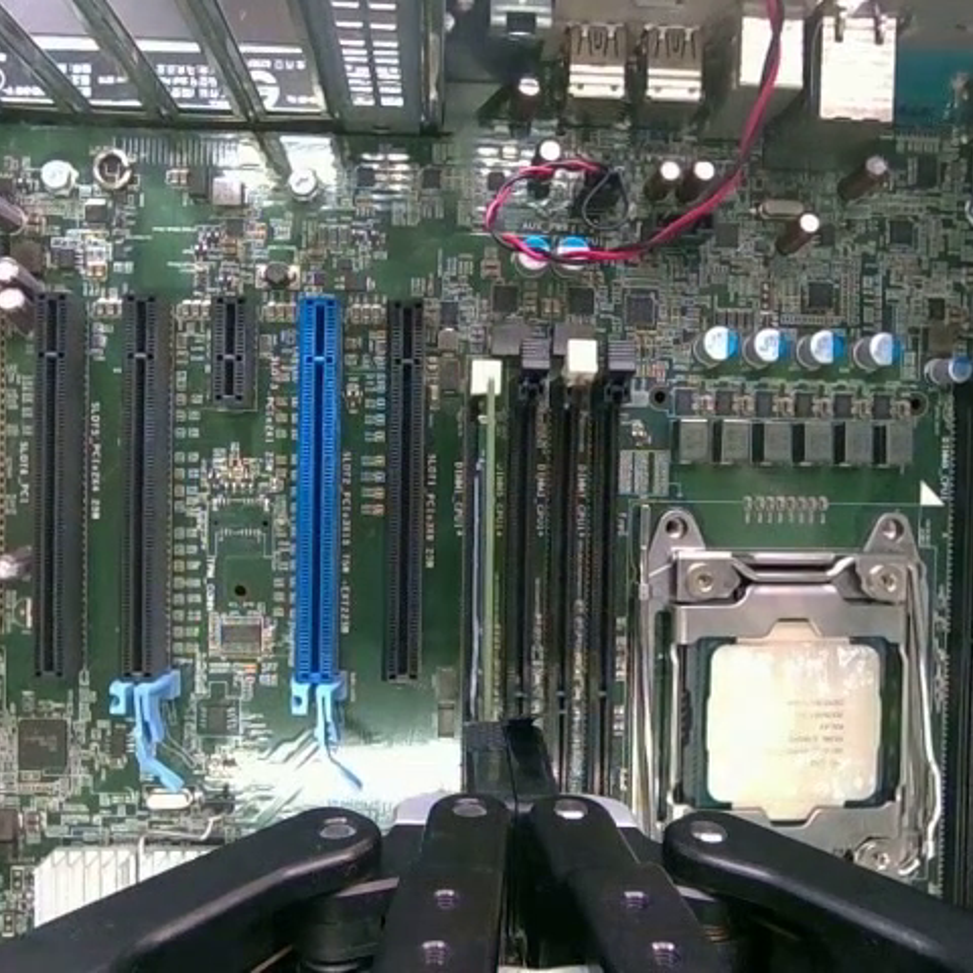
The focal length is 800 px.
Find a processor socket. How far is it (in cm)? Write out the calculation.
Position in the image: (795, 720)
Opposite edges: (631, 690), (931, 695)
Size in pixels = √((931 − 631)² + (695 − 690)²) = 300 px
Actual size ≈ 7.7 cm
Distance from the camera = focal length × actual size / size in pixels = 800 × 7.7 / 300 = 20.5 cm
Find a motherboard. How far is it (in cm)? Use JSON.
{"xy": [246, 590], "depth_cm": 19.5}
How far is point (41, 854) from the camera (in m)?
0.193
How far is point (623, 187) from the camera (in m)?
0.196
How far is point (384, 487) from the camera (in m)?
0.195
